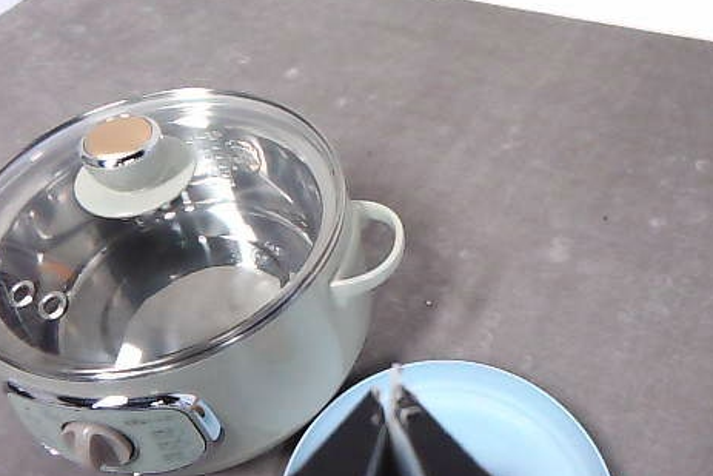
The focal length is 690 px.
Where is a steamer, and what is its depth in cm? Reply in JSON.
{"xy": [276, 358], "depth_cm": 39.8}
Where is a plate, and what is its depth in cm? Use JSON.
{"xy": [538, 445], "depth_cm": 44.5}
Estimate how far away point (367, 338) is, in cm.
52.0
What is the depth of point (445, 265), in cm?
55.9
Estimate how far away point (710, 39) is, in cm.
72.8
